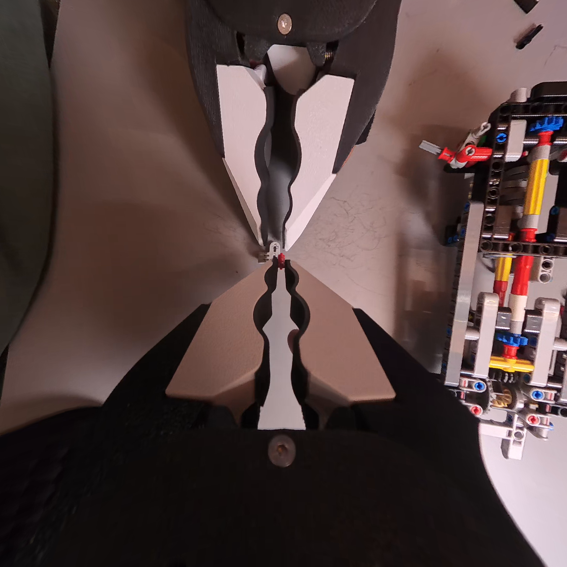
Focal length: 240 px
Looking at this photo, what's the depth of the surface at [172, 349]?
77 millimetres
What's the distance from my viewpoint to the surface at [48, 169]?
163 millimetres
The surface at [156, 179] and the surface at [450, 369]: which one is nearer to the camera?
the surface at [450, 369]
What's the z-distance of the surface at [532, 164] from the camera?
142 millimetres
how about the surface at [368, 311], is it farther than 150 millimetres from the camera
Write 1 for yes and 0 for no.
1
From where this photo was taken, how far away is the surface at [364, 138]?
149 millimetres
